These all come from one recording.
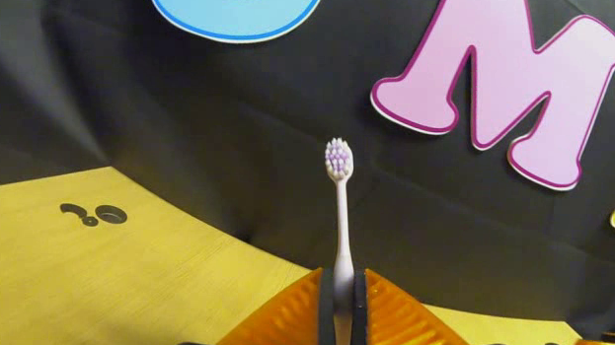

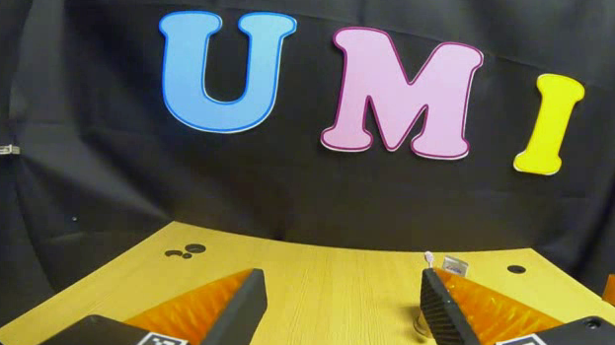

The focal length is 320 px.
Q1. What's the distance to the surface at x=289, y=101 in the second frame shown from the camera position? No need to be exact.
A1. about 68 cm

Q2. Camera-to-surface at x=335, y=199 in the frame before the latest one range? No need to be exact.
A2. about 46 cm

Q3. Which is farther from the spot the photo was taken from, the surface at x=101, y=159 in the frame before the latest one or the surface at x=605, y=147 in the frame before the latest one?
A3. the surface at x=101, y=159 in the frame before the latest one

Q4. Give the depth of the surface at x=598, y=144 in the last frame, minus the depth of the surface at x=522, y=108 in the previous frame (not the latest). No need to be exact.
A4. 28 cm

